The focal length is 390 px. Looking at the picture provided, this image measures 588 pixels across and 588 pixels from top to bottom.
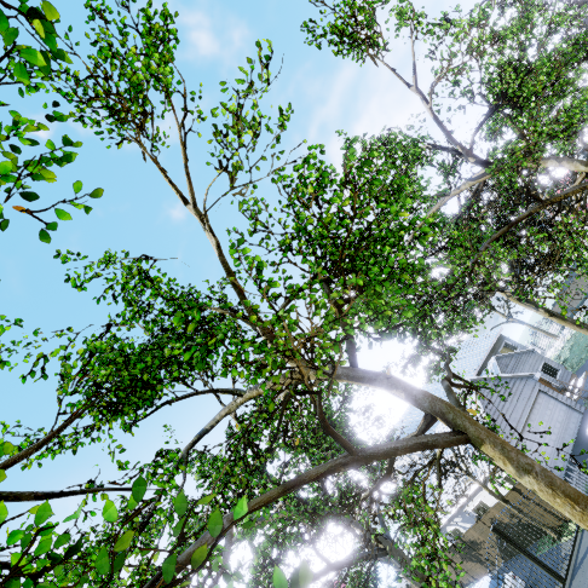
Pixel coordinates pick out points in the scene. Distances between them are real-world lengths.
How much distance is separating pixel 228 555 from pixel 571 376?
114 feet

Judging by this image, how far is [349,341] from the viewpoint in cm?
878

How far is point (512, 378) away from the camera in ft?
82.9

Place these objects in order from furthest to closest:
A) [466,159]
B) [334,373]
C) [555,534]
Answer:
1. [555,534]
2. [466,159]
3. [334,373]

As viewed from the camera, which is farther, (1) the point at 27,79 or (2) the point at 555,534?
(2) the point at 555,534

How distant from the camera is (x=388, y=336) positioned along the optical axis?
224 inches

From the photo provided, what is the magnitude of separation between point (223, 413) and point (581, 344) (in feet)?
129

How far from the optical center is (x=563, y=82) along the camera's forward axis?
14196 mm

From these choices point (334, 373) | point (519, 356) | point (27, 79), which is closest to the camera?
point (27, 79)

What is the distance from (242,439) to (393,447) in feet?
12.8

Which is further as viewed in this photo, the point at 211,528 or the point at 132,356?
the point at 132,356

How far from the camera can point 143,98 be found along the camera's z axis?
8430mm

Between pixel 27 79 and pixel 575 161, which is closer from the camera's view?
pixel 27 79

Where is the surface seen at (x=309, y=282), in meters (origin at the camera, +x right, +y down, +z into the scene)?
(0.20, -0.17, 5.34)

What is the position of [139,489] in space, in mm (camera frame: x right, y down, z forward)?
(-879, 1104, 2212)

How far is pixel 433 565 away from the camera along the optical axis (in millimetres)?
9202

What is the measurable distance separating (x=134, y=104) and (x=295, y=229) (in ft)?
19.2

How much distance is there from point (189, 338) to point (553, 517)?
22.6 meters

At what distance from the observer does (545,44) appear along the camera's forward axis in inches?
564

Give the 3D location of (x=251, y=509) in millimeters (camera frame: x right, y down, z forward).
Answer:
(-744, 3658, 6709)

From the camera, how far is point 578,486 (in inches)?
739

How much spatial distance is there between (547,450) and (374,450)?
20.0m

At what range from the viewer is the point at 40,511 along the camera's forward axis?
207 centimetres
